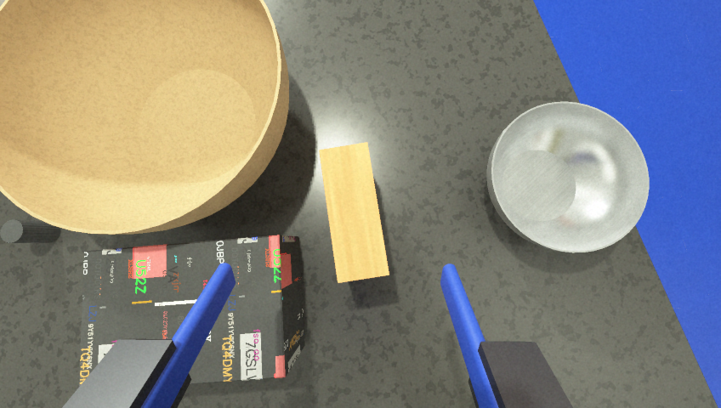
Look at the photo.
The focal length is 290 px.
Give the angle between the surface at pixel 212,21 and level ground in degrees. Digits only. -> 54
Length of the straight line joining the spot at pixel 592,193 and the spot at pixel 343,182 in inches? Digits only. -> 7
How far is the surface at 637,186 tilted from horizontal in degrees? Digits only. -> 82
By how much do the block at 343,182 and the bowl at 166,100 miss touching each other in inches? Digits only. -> 1
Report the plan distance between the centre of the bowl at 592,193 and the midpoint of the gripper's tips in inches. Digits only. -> 6
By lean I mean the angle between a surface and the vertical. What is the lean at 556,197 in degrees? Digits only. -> 90
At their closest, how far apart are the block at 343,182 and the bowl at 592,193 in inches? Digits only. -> 3
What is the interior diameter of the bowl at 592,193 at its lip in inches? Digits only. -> 4
